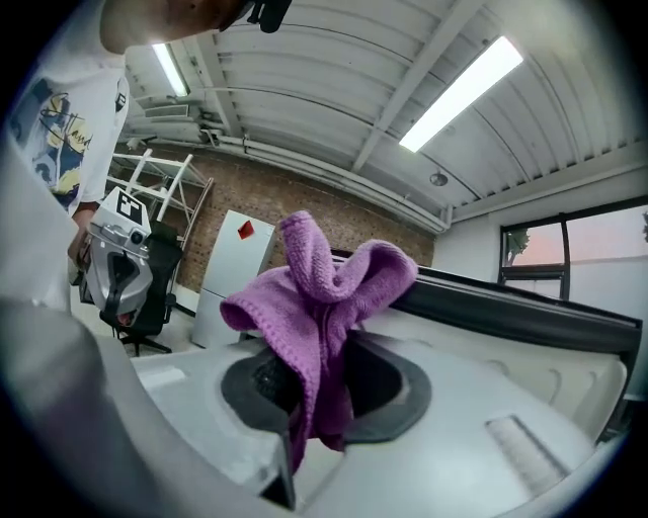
What's the 3D distance the spot at (281, 153) to the spot at (222, 157) (metres)?

1.06 m.

Between the spot at (400, 201) and the spot at (219, 223), how far is it (metres)?

2.40 m.

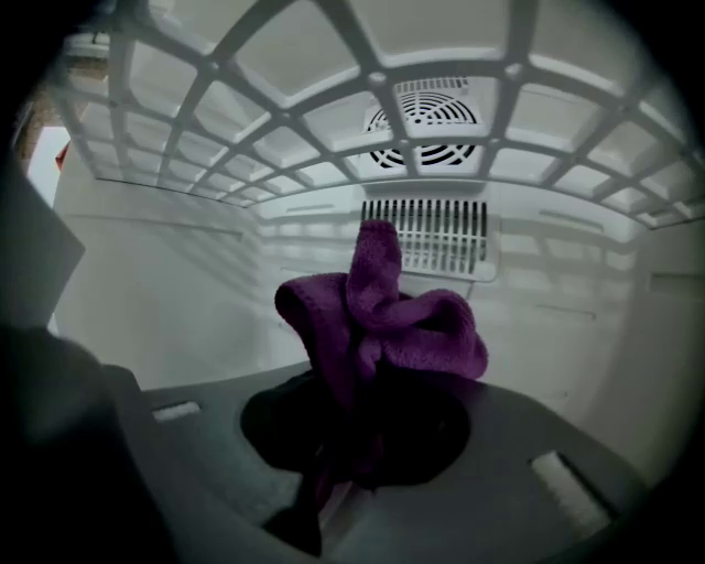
What's the 3D distance the spot at (243, 358) to the spot at (208, 346) (metres)?

0.05 m.

Between the spot at (272, 356) and the spot at (327, 256), how far is it (metres)?

0.14 m.

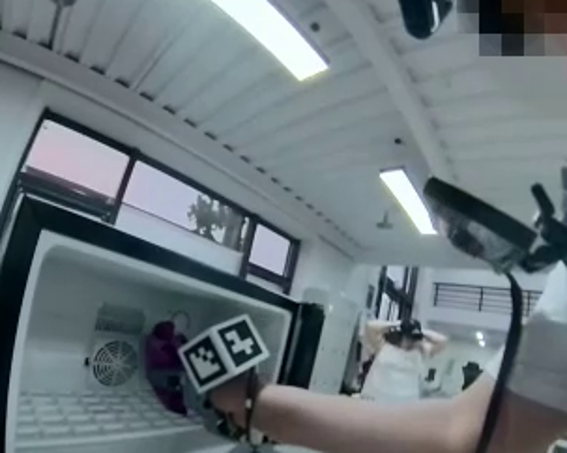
What's the 3D distance the spot at (214, 304) to the spot at (337, 85) (metres)?

1.80 m.

Between the spot at (281, 401) and the spot at (326, 178), how far is it (metres)?

2.80 m.

